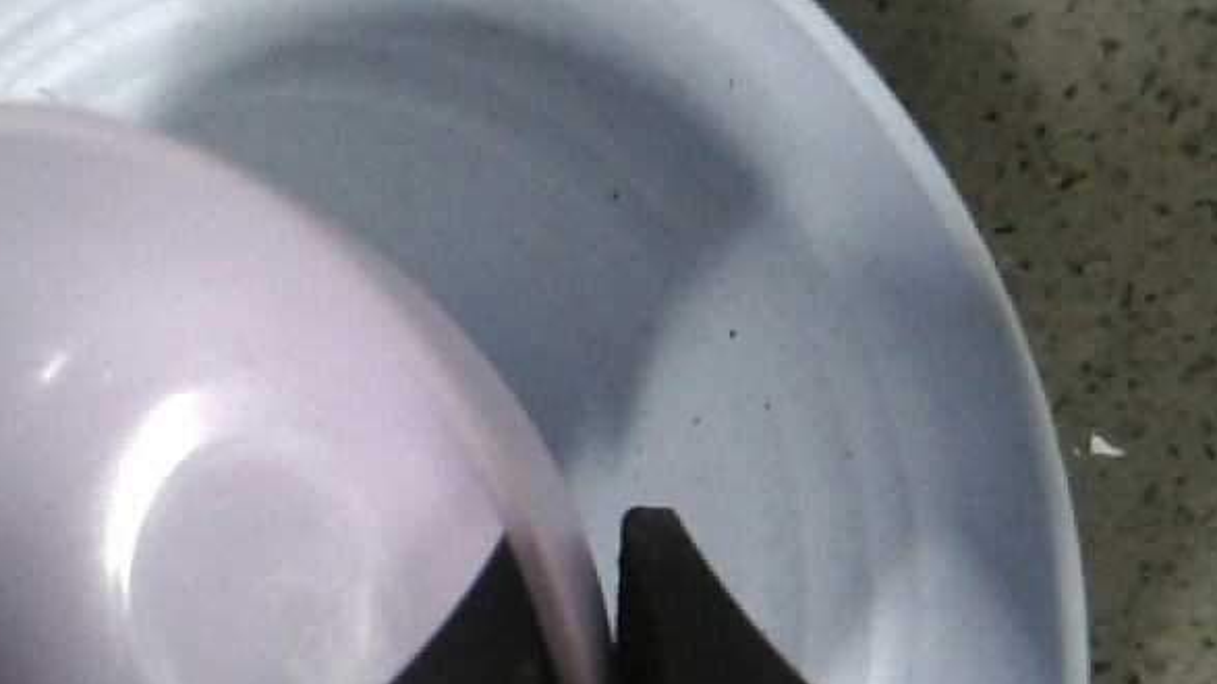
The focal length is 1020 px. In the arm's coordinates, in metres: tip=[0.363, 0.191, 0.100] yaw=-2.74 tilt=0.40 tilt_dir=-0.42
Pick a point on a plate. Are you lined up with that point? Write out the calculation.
Plate: at (535, 75)
Spot straight below the gripper: (644, 530)
Gap right in the picture ≈ -0.018 m
Gap up in the picture ≈ 0.063 m
Picture right, in the arm's axes = (cos(yaw), sin(yaw)) = (cos(-2.74), sin(-2.74)) = (-0.920, -0.391)
Picture up, in the arm's axes = (-sin(yaw), cos(yaw)) = (0.391, -0.920)
Move = gap right * picture right + gap up * picture up = -0.018 * (-0.920, -0.391) + 0.063 * (0.391, -0.920) = (0.041, -0.051) m
Goal = tip + move = (0.363, 0.191) + (0.041, -0.051) = (0.404, 0.140) m
Length of the move = sqrt(0.041^2 + (-0.051)^2) = 0.065 m
Lined up (within 0.02 m)? 0.065 >= 0.02, so no
